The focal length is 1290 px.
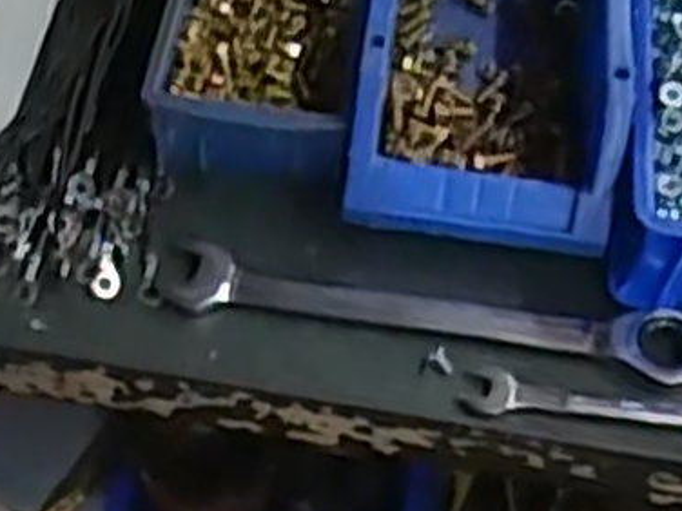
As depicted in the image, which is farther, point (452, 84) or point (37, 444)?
point (37, 444)

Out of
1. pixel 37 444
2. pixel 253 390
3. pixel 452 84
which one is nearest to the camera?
pixel 253 390

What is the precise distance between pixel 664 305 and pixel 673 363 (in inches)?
0.98

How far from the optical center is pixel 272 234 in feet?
1.894

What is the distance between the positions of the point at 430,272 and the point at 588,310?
0.069 m

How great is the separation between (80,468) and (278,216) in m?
0.396

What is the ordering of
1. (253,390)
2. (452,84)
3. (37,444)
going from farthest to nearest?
(37,444)
(452,84)
(253,390)

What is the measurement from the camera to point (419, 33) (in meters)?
0.642

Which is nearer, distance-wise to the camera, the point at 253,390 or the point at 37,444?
the point at 253,390

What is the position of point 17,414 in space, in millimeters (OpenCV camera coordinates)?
(-230, 112, 918)

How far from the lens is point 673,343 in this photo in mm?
555

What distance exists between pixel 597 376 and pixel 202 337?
0.543 feet

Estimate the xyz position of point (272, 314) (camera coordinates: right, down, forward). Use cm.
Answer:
(-2.9, 2.5, 55.9)

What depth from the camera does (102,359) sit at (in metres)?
0.542

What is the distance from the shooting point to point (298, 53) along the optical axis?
1.971 ft

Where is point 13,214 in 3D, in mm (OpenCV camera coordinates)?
(-145, -18, 568)

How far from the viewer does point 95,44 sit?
616 millimetres

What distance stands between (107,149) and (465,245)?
0.548ft

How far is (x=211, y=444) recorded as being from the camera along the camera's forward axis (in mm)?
796

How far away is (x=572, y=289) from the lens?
1.862 ft

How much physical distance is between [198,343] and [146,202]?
0.234 ft

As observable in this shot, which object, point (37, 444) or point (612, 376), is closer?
point (612, 376)

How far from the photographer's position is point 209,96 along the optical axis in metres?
0.573
